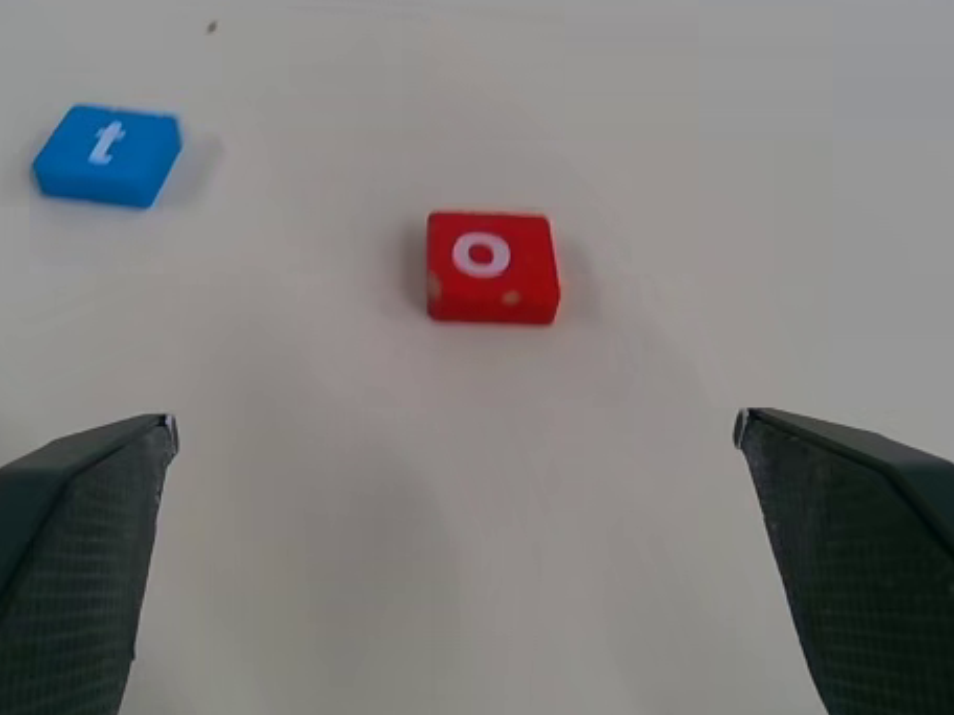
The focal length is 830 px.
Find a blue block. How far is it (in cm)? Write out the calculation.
Location: (107, 155)
Endpoints: (45, 146), (173, 164)
Size in pixels = √((173 - 45)² + (164 - 146)²) = 129 px
Real size ≈ 3.5 cm
Depth = focal length · real size / size in pixels = 830 · 3.5 / 129 = 22.5 cm
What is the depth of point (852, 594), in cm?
7.9
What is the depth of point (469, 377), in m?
0.200
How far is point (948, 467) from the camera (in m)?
0.073
